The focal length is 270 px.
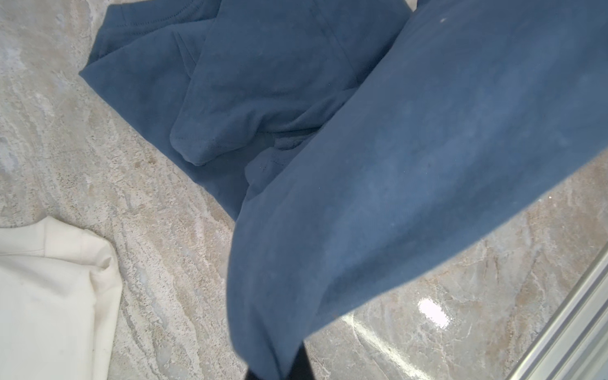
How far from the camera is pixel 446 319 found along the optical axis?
327 millimetres

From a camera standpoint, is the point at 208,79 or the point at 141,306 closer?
the point at 208,79

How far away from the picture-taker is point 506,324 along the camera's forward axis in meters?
0.34

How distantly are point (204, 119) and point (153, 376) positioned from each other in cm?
24.7

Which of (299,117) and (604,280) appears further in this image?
(604,280)

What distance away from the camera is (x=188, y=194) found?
25.2 centimetres

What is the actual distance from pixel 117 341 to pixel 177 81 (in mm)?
244

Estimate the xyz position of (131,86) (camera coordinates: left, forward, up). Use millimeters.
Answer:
(153, 227, 86)

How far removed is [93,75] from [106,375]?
0.26m

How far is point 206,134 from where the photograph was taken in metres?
0.23

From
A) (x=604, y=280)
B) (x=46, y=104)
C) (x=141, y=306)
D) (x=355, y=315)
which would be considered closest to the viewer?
(x=46, y=104)

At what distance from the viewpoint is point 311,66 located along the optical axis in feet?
0.81

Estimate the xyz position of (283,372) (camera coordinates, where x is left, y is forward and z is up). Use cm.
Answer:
(0.6, 7.4, -4.5)

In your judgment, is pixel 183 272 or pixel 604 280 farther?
pixel 604 280

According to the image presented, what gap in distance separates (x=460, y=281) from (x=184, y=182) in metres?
0.31

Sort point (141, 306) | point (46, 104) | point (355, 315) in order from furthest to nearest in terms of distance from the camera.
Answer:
1. point (355, 315)
2. point (141, 306)
3. point (46, 104)

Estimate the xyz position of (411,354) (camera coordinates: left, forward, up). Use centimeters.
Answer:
(-11.8, 32.6, -17.2)

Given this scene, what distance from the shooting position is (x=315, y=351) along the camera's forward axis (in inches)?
11.89

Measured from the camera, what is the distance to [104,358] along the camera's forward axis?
25.0 cm

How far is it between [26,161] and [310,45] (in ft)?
0.89

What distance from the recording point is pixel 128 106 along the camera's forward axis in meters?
0.23

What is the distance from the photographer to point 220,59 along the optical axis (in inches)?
9.27

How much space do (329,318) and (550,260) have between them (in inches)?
14.07
